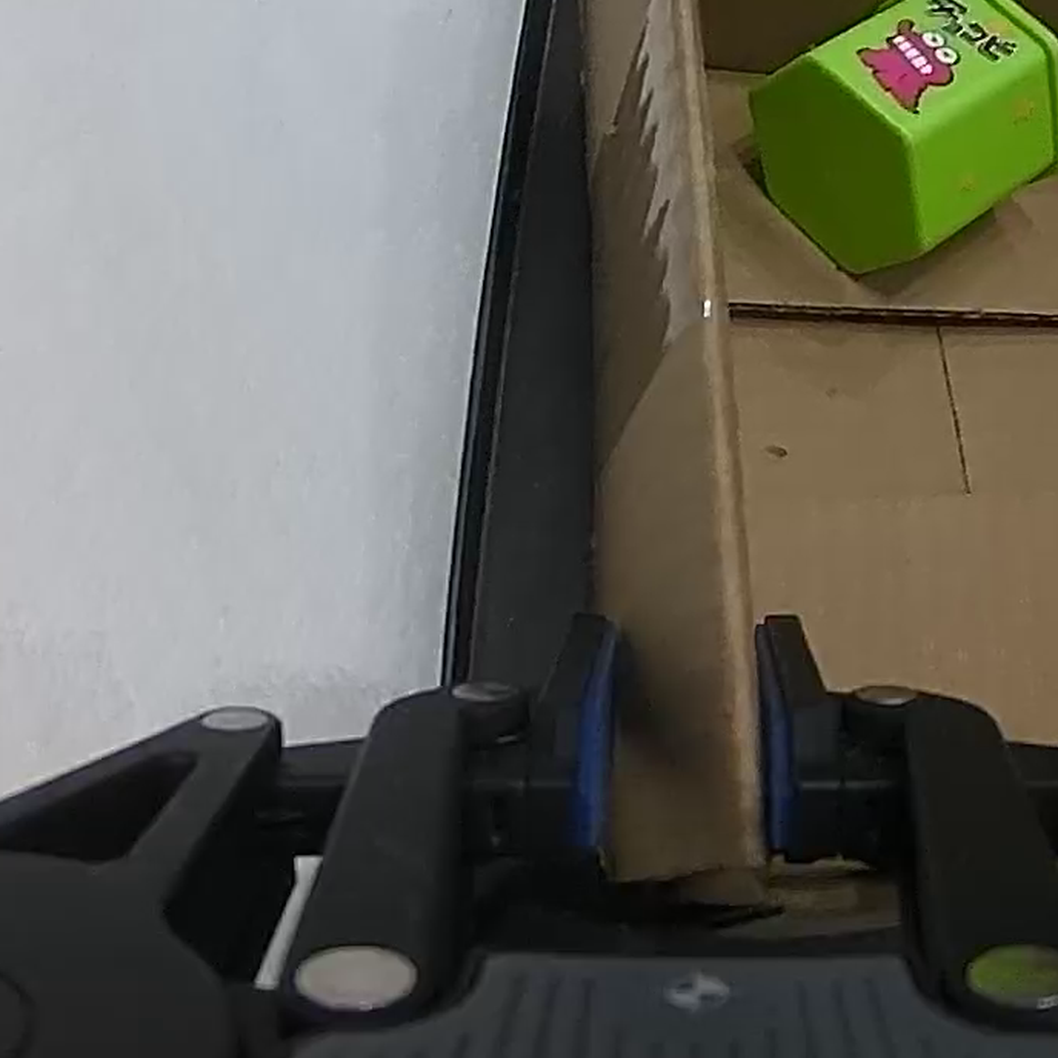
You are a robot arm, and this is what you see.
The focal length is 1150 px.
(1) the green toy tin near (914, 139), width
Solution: It measures about 48 mm.
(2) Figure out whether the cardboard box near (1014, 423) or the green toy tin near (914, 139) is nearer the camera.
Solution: The nearer one is the green toy tin.
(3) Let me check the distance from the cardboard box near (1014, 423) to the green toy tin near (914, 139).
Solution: I'd say 70 mm.
